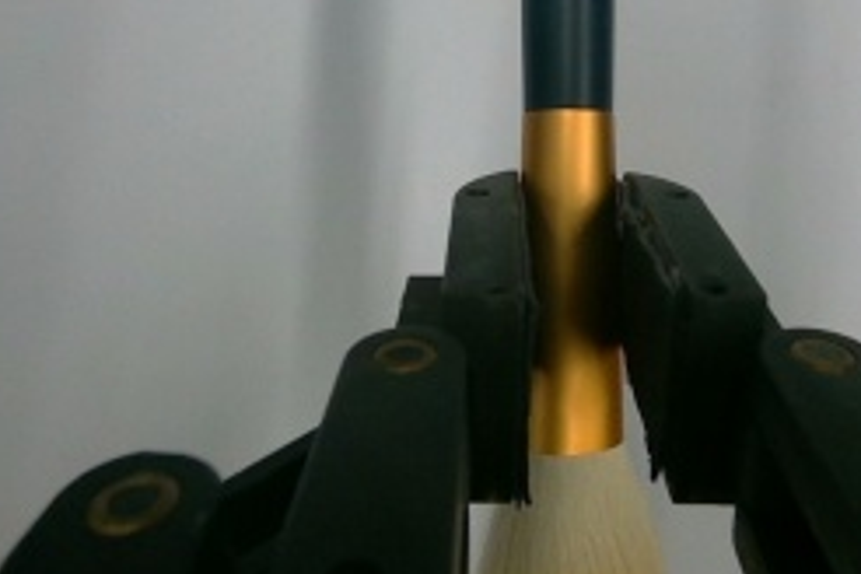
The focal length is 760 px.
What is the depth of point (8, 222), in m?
0.150
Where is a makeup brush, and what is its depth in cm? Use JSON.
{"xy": [572, 558], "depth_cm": 8.0}
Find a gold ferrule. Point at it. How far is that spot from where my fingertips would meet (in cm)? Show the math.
Where the fingertips would meet: at (566, 235), depth ≈ 11.2 cm
Gold ferrule: at (565, 134), depth ≈ 8.2 cm
Ahead = object depth − fingertip depth = 8.2 − 11.2 = -3.0 cm
Right of the fingertips ≈ -0.2 cm
Down from the fingertips ≈ -1.3 cm
Total distance = √(ahead² + right² + down²) = √((-3.0)² + (-0.2)² + (-1.3)²) = 3.3 cm
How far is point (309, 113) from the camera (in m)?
0.161
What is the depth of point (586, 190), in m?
0.083
